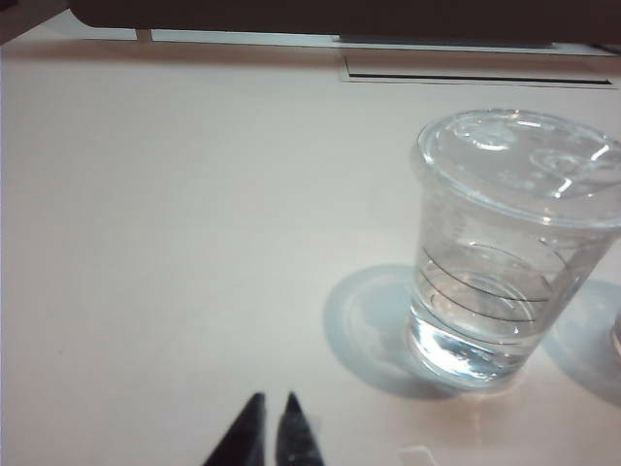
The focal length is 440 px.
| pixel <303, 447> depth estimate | 77 mm. |
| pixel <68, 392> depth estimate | 227 mm. |
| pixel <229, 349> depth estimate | 251 mm. |
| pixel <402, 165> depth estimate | 425 mm. |
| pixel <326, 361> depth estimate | 247 mm. |
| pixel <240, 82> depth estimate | 582 mm. |
